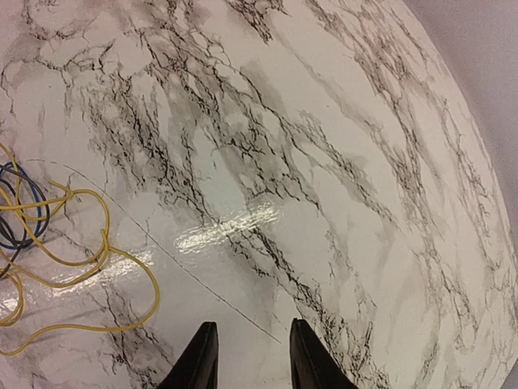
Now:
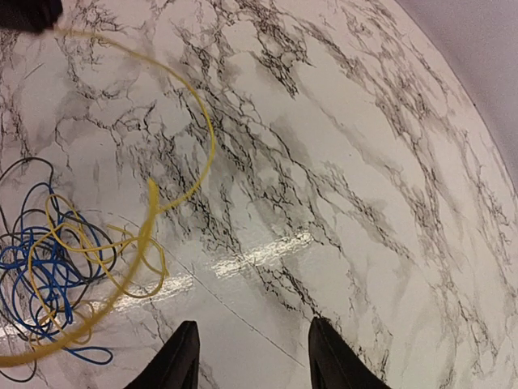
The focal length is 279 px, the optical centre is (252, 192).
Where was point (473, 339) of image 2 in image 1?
[456, 311]
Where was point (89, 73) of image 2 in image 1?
[44, 14]
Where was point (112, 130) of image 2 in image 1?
[63, 71]
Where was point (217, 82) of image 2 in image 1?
[183, 23]
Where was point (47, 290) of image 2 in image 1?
out of view
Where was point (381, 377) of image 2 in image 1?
[365, 354]
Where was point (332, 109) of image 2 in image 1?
[308, 59]
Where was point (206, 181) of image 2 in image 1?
[165, 124]
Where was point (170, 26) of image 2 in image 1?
out of view
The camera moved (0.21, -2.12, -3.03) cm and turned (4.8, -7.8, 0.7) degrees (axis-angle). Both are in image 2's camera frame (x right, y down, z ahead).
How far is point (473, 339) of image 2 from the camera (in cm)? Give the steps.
Match in image 1: (456, 311)
Lens distortion: too large to triangulate
Depth ~ 21.5 cm
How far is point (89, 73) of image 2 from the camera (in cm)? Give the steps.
Match in image 1: (44, 14)
Lens distortion: too large to triangulate
Depth ~ 23.6 cm
